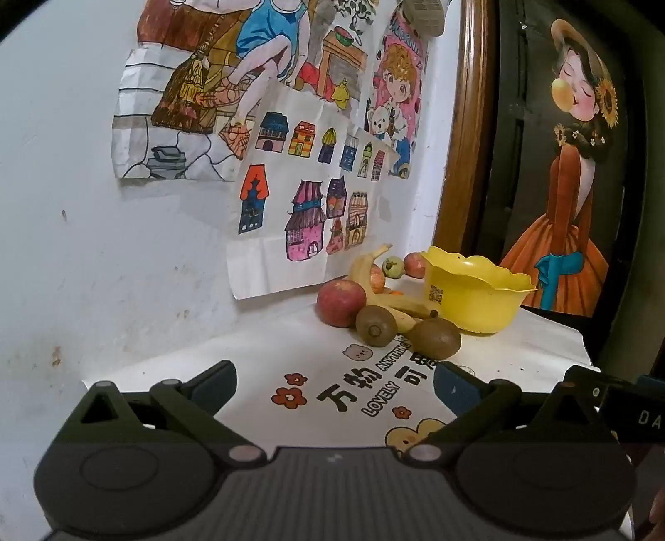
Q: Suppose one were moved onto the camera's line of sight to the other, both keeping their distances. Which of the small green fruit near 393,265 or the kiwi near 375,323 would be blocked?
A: the small green fruit
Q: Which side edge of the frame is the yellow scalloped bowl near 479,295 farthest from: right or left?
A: left
